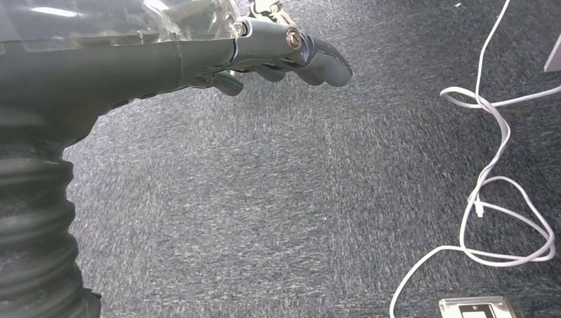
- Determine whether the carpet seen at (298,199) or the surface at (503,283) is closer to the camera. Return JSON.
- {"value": "surface at (503,283)"}
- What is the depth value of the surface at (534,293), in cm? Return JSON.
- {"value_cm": 43.3}
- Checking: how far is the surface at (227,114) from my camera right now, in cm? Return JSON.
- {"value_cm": 86.6}
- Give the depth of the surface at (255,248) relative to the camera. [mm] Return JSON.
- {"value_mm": 610}
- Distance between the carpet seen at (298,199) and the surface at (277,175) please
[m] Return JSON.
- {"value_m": 0.087}
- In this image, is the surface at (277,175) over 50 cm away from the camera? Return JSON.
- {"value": true}
